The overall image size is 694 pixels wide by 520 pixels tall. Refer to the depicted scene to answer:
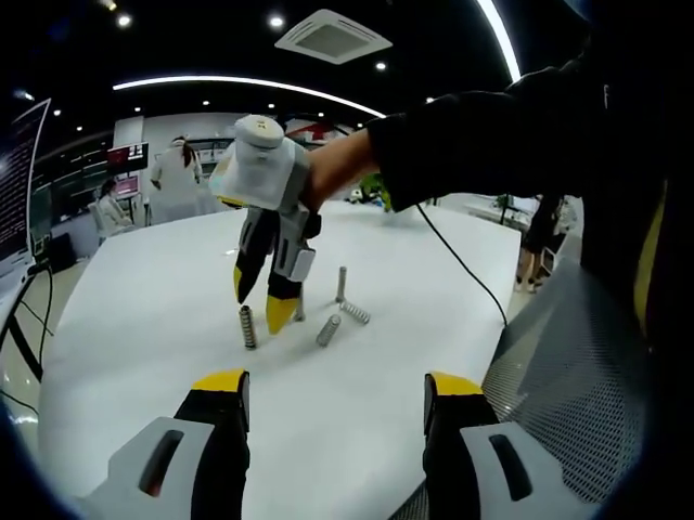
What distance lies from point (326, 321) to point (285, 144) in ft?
0.79

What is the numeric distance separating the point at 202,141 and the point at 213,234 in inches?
203.12

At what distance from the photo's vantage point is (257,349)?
0.839ft

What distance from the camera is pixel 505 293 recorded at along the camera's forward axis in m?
0.44

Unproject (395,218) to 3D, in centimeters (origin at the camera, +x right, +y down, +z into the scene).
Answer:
(21.7, -20.9, 90.4)

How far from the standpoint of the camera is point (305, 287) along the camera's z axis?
1.336ft

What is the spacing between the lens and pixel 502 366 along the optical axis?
24.1 centimetres

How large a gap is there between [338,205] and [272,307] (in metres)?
1.22

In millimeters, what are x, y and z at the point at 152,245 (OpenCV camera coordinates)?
(-617, -79, 556)

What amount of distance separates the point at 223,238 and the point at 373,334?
1.816 feet

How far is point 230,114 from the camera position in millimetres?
4200

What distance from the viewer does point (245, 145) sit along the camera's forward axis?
136 mm

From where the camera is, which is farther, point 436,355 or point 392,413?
point 436,355

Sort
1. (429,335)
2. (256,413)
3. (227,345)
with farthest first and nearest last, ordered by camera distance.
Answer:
(429,335) → (227,345) → (256,413)

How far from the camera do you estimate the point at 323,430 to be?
168mm

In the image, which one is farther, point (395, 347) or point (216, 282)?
point (216, 282)

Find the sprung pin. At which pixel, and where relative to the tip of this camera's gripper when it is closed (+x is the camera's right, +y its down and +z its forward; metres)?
(247, 326), offset (-0.110, 0.006, 0.122)

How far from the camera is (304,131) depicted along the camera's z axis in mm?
5518
